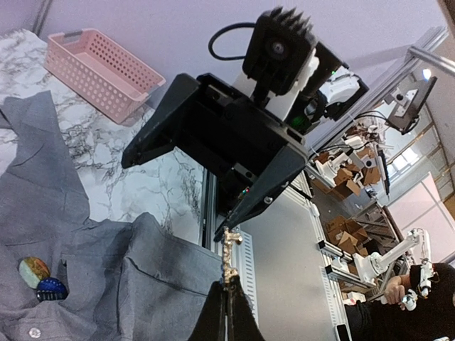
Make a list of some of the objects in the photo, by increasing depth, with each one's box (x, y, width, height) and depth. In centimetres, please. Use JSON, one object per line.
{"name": "colorful round badge", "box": [19, 257, 31, 32], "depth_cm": 21.9}
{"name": "colorful round badge", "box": [36, 277, 32, 25], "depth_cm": 22.1}
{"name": "gray shirt", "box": [0, 92, 220, 249], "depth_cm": 32.0}
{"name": "pink plastic basket", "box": [45, 28, 121, 96], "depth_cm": 61.7}
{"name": "cardboard box", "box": [348, 264, 10, 12], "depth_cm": 90.0}
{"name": "cardboard box", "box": [314, 151, 16, 13], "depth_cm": 145.2}
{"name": "cardboard box", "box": [338, 232, 20, 22], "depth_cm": 253.3}
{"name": "cardboard box", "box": [356, 247, 12, 10], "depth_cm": 262.4}
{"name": "cardboard box", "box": [326, 215, 20, 17], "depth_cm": 297.7}
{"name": "cardboard box", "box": [334, 168, 19, 17], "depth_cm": 399.1}
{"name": "cardboard box", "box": [362, 166, 19, 19], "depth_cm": 403.0}
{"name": "cardboard box", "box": [331, 180, 30, 21], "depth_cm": 412.8}

